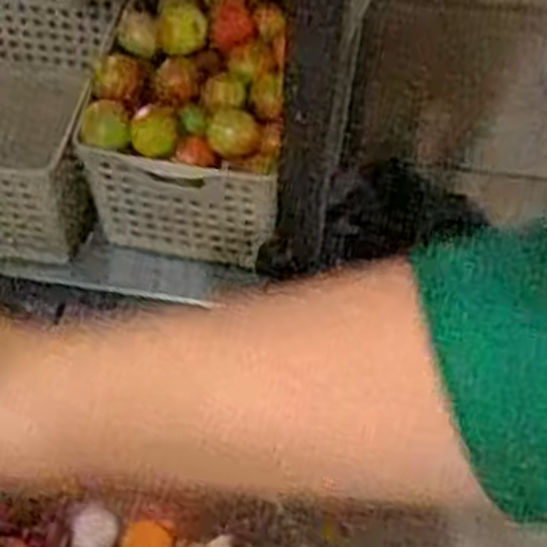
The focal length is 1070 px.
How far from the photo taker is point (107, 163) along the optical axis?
2.899 feet

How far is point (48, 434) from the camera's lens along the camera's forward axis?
0.993 ft

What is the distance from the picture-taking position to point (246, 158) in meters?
0.888

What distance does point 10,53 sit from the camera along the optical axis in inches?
42.64

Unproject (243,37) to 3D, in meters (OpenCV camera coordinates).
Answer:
(-0.027, -0.211, 0.954)

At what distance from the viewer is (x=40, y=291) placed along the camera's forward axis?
0.993 meters

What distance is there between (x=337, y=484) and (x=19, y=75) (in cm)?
87.3

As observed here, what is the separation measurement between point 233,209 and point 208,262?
0.287ft

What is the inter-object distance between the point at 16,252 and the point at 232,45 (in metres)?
0.269

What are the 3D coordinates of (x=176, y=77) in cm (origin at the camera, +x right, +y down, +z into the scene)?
(-8.3, -16.8, 91.0)

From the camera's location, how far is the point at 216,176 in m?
0.871

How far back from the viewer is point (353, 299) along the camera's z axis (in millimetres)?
322

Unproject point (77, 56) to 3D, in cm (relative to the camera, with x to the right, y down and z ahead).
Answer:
(-19.9, -22.1, 107.6)

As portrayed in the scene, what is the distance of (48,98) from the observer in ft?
3.670

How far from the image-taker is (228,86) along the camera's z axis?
91.7 centimetres
